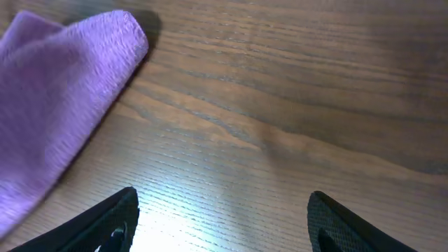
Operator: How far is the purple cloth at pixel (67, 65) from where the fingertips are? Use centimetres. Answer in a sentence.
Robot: Distance is 20.2 cm.
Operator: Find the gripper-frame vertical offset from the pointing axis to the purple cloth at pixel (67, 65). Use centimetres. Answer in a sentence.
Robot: You'd move 3.5 cm up.
